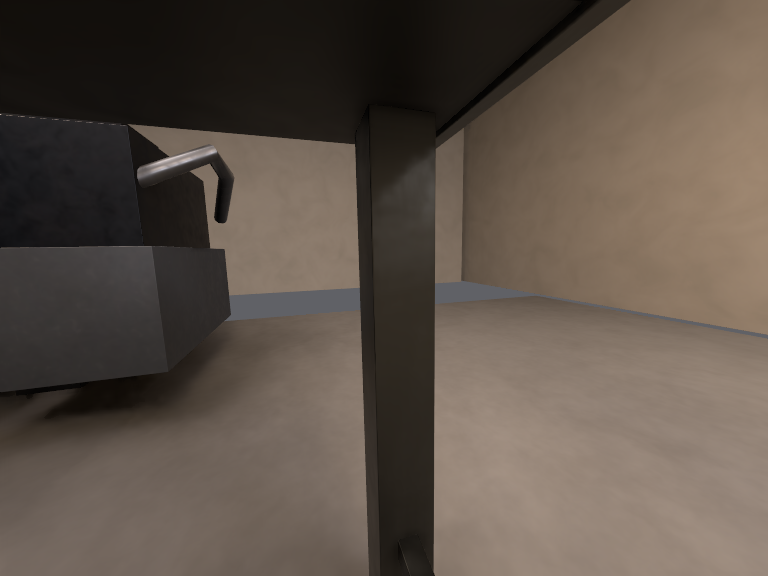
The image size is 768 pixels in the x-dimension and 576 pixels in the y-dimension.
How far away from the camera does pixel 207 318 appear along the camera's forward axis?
1.43 meters

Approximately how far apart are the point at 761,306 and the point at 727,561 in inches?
96.12

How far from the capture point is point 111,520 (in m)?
0.68

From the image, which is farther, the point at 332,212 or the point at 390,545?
the point at 332,212

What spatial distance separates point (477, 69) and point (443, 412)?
1101 millimetres

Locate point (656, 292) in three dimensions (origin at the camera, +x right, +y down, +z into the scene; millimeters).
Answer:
(2485, 41, 2524)

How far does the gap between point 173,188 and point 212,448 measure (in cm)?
112.3

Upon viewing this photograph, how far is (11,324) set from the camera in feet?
2.82

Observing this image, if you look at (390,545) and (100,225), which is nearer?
(390,545)

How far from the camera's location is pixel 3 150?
867mm

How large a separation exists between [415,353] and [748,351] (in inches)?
98.67

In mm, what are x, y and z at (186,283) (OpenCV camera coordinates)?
(-857, -20, 1200)

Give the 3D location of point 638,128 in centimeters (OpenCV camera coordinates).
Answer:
(237.5, -148.9, 258.3)

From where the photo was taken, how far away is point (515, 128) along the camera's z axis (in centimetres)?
401.1

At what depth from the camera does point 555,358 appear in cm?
159.8

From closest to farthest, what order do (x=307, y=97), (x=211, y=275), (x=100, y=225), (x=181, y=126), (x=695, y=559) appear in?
(x=307, y=97), (x=181, y=126), (x=695, y=559), (x=100, y=225), (x=211, y=275)

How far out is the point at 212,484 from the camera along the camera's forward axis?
0.77 metres

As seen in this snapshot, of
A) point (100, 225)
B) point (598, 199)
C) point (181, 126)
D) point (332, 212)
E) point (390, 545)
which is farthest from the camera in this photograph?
point (332, 212)

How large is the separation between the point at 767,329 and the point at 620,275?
39.57 inches

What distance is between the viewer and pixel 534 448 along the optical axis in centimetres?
88.7

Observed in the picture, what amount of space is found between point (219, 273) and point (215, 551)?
4.678ft

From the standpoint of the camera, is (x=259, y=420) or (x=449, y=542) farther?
(x=259, y=420)

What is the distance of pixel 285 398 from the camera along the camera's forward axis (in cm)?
122.2
